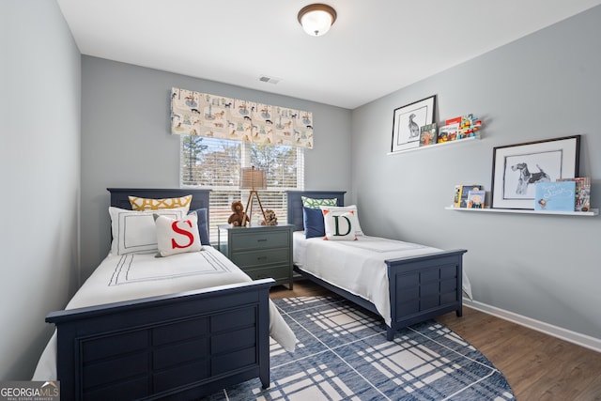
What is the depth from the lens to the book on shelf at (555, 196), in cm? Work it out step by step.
Edges: (534, 196), (575, 196)
True span across the line of sight: about 32.8 cm
Span in pixels = 575 - 534 = 41 px
Focal length: about 280 px
Depth = focal length * true span / span in pixels = 280 * 32.8 / 41 = 224.0 cm
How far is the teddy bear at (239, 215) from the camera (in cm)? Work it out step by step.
Edges: (238, 200), (238, 226)
True span across the line of sight: about 30.9 cm
Span in pixels = 226 - 200 = 26 px
Depth = focal length * true span / span in pixels = 280 * 30.9 / 26 = 332.8 cm
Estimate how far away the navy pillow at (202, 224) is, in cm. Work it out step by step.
Edges: (199, 208), (208, 245)
True span across the line of sight: about 40.2 cm
Span in pixels = sqrt((208 - 199)^2 + (245 - 208)^2) = 38 px
Depth = focal length * true span / span in pixels = 280 * 40.2 / 38 = 296.2 cm
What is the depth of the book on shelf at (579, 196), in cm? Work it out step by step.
Edges: (576, 177), (576, 211)
True span across the line of sight: about 25.8 cm
Span in pixels = 211 - 177 = 34 px
Depth = focal length * true span / span in pixels = 280 * 25.8 / 34 = 212.5 cm
